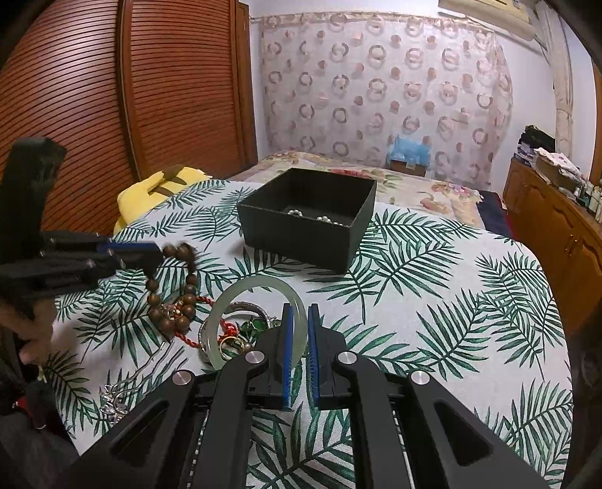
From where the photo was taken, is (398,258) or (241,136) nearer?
(398,258)

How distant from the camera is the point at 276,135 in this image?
2.207 meters

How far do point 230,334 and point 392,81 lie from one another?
213.8 cm

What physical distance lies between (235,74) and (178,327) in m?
1.413

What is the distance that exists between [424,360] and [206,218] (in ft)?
1.122

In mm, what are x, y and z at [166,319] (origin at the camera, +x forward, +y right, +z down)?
(178, -121, 66)

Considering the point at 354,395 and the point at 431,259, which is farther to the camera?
the point at 431,259

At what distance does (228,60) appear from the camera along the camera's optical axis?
0.975 m

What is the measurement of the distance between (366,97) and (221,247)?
6.590 ft

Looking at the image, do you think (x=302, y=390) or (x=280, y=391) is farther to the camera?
(x=302, y=390)

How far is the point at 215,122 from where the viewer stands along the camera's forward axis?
108.7 centimetres

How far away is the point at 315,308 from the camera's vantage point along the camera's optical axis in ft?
0.375

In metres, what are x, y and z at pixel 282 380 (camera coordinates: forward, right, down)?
(0.070, -0.006, 0.046)

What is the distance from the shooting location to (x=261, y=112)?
2082 mm

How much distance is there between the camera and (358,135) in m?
1.916

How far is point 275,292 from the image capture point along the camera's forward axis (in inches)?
8.66

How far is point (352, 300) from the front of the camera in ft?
0.679

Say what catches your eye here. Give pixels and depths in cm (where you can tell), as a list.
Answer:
- pale green jade bangle (239, 288)
- beads (189, 299): 19.9 cm
- silver chain (115, 401)
- wooden cabinet (561, 233)
